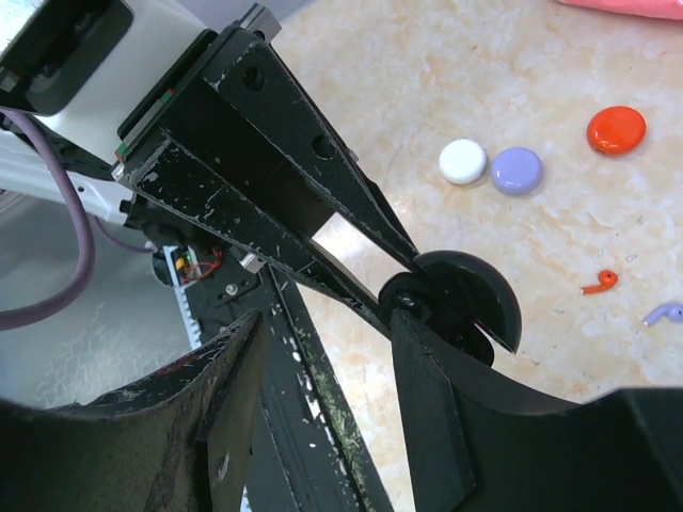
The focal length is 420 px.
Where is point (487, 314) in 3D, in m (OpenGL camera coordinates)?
(0.048, -0.018, -0.138)

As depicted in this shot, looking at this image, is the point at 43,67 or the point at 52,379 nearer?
the point at 43,67

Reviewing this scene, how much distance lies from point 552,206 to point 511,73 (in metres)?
0.164

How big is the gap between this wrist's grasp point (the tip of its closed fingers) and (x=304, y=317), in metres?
0.343

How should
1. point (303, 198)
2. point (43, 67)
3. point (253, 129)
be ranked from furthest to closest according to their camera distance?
point (303, 198)
point (253, 129)
point (43, 67)

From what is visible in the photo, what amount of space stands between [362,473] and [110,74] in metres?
0.413

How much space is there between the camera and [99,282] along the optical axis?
593 millimetres

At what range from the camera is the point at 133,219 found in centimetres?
41.0

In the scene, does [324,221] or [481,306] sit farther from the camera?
[324,221]

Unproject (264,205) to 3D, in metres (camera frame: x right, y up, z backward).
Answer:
(-0.033, 0.023, -0.180)

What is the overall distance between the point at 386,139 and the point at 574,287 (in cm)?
26.1

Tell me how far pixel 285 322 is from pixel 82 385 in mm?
308

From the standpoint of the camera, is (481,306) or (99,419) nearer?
(99,419)

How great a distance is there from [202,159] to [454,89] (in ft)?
1.384

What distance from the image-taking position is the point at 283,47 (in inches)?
23.16

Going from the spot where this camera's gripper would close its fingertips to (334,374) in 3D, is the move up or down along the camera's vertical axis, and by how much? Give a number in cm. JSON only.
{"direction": "down", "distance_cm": 10.6}

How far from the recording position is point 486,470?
59 mm

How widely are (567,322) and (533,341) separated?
0.118 feet

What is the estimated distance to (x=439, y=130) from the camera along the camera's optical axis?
47.9 cm

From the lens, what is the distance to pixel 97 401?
0.070m

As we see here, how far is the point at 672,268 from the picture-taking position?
373 mm

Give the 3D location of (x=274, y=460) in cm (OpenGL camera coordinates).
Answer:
(-7.2, -21.7, -45.0)

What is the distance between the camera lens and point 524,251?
0.418m

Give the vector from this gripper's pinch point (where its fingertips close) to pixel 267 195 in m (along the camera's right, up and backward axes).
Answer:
(-0.028, 0.047, -0.030)

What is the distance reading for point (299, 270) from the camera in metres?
0.157

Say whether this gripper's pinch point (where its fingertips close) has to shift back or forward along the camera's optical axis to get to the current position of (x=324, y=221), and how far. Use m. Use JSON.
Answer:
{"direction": "forward", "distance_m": 0.058}

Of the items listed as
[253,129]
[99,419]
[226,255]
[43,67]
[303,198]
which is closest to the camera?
[99,419]
